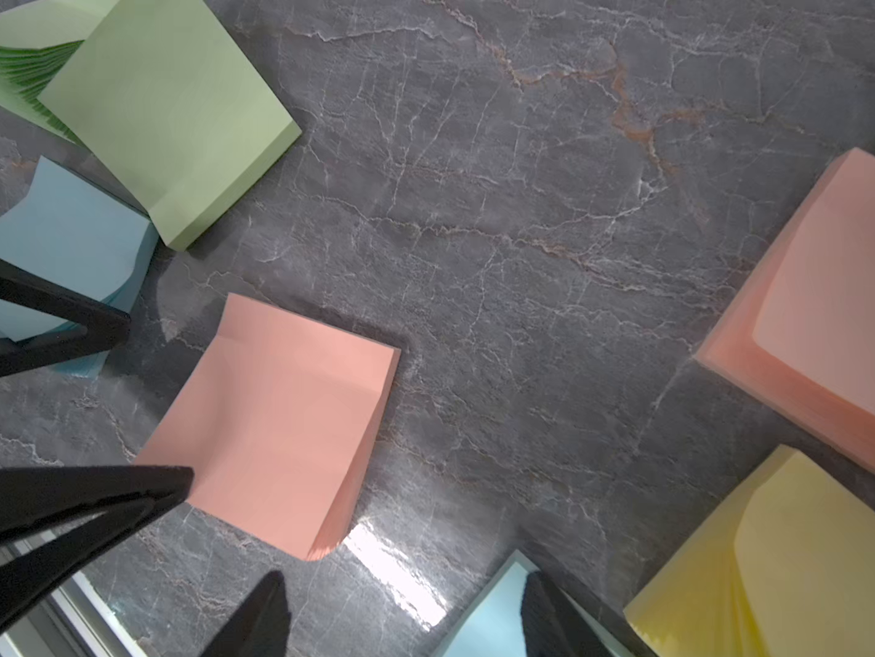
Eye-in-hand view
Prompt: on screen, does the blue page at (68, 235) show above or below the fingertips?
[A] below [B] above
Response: B

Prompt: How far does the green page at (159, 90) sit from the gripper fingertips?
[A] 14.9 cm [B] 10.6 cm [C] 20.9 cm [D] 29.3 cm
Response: C

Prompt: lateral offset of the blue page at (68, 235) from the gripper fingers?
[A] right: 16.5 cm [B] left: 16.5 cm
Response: B

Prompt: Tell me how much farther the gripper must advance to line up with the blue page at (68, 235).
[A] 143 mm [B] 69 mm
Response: A

